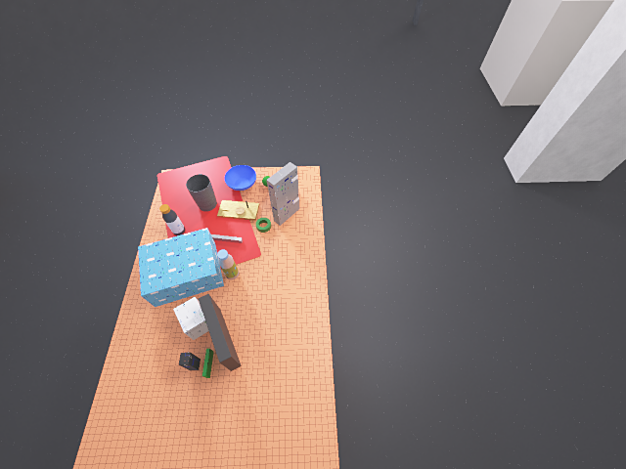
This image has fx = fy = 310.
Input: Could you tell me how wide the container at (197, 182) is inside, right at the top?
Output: about 0.081 meters
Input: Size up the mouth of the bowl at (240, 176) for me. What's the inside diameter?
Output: about 0.122 meters
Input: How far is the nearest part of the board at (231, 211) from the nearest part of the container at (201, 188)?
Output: about 0.018 meters
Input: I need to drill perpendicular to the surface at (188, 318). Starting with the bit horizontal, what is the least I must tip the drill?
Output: about 90°
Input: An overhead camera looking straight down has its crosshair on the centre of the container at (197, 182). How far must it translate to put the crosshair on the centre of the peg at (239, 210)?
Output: about 0.139 meters
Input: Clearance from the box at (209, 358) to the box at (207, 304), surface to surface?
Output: about 0.027 meters
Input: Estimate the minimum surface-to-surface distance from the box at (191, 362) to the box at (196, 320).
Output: about 0.053 meters
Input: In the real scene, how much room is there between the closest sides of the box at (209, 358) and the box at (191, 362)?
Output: about 0.025 meters
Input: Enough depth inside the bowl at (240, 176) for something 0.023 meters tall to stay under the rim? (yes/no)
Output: yes
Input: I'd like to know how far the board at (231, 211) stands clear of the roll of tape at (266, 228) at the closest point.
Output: about 0.012 meters
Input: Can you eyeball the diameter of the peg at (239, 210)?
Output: about 0.034 meters
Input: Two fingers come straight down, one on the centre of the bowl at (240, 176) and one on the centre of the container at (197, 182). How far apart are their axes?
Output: about 0.159 meters
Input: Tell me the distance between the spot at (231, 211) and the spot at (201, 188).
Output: about 0.145 meters
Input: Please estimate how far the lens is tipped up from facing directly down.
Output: about 32°
